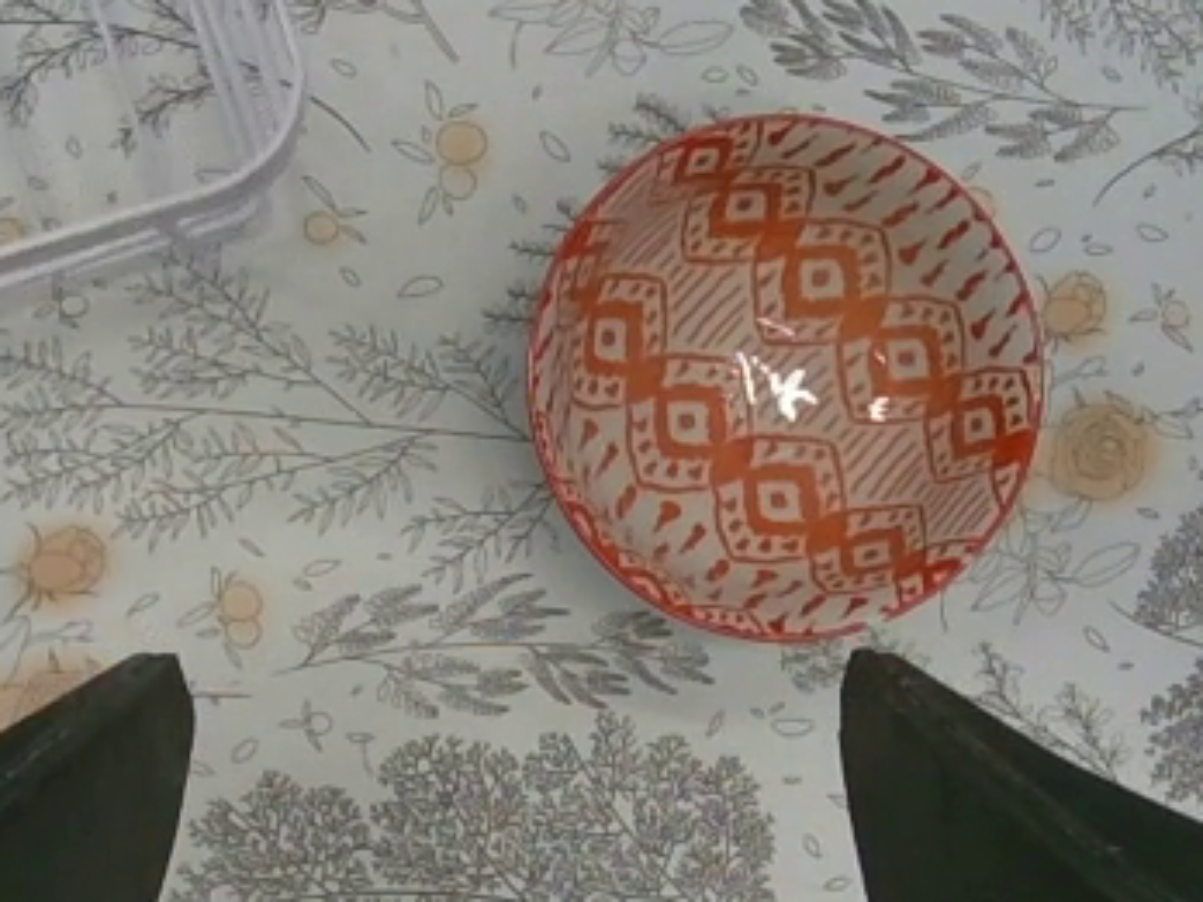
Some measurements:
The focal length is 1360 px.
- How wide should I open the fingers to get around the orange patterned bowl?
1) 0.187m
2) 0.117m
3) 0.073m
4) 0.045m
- 2
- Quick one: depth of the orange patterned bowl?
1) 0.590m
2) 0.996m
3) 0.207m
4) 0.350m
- 4
